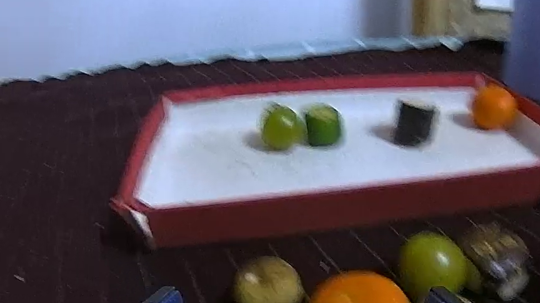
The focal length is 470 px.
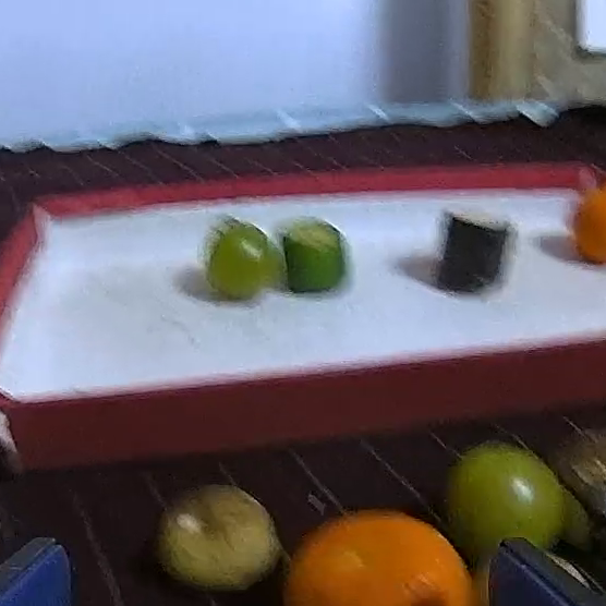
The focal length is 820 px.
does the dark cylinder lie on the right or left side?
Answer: Right.
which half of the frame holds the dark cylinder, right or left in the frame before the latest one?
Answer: Right.
